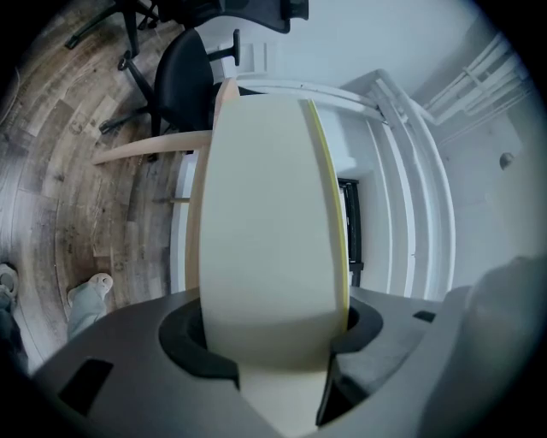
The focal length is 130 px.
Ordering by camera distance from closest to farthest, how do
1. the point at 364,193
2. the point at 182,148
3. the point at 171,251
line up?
the point at 182,148 < the point at 171,251 < the point at 364,193

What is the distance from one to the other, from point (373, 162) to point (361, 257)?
3.186 feet

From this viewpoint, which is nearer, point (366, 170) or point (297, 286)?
point (297, 286)

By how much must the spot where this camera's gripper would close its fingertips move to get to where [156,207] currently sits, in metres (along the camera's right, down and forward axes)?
(-0.837, -0.133, 0.629)

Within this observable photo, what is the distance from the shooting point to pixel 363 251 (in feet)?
3.824

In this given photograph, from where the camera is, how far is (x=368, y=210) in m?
1.116

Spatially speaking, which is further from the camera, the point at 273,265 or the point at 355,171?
the point at 355,171

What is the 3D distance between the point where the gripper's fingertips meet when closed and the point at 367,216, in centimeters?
140.4

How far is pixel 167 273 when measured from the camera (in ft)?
2.768

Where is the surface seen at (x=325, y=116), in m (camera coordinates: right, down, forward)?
(0.544, -1.060, 1.084)

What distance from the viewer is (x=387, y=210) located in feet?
3.222

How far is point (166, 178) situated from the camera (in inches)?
31.35

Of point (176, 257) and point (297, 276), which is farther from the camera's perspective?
point (176, 257)

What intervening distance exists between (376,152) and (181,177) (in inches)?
75.22

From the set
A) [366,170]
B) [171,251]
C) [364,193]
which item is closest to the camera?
[171,251]

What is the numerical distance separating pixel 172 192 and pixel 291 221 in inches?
47.22

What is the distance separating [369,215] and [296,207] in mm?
1406

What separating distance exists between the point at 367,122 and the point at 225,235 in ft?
6.283

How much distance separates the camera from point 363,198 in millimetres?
1185

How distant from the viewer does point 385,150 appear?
3.289ft

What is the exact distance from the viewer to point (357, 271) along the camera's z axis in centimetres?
113.4

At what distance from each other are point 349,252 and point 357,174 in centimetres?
79.7

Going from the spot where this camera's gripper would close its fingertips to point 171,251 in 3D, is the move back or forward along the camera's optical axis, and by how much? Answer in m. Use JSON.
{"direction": "forward", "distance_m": 0.795}

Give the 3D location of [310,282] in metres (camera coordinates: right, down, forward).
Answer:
(0.020, 0.034, 0.062)

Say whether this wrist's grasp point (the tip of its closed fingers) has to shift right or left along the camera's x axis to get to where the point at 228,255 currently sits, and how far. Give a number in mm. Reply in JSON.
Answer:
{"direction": "left", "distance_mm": 31}

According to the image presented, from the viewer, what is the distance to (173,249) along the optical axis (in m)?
0.926

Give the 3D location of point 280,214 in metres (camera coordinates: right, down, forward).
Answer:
(0.004, -0.002, 0.066)
